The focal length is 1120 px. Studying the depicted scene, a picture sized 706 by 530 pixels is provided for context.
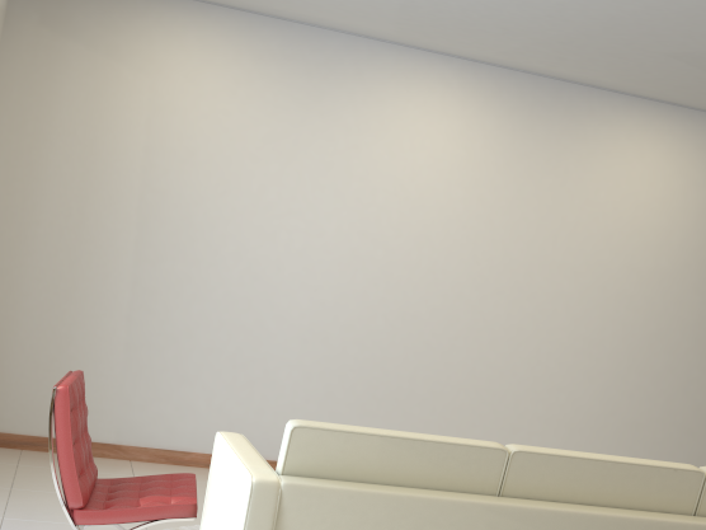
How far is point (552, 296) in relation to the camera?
851 cm

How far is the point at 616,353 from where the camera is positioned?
8642 mm

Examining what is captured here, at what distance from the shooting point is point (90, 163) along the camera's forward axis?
7708 millimetres

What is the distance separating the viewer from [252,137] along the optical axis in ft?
26.1

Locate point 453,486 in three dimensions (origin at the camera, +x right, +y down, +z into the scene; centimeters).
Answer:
(35, 76, 392)

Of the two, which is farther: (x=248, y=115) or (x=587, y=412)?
(x=587, y=412)

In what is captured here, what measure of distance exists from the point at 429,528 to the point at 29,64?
5.01 meters

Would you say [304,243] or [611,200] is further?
[611,200]

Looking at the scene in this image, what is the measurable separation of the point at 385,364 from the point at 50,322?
2336 mm

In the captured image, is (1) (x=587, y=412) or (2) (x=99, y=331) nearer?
(2) (x=99, y=331)

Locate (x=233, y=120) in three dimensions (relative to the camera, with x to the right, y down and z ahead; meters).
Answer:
(-0.84, -1.02, 7.92)

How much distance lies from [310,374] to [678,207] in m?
3.19

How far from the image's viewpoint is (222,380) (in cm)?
795

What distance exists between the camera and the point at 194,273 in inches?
310

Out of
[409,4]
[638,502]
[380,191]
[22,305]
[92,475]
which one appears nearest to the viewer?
[638,502]

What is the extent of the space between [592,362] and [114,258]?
11.9 ft

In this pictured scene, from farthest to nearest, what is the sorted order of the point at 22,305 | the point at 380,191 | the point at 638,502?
the point at 380,191 → the point at 22,305 → the point at 638,502

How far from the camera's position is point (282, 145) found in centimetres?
801

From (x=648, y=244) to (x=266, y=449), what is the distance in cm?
332

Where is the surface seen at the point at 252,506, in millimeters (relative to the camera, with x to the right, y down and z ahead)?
(-319, 767, 3669)

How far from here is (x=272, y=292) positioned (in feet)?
26.3

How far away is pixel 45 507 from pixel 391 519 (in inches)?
116

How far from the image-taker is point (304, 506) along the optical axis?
12.2ft
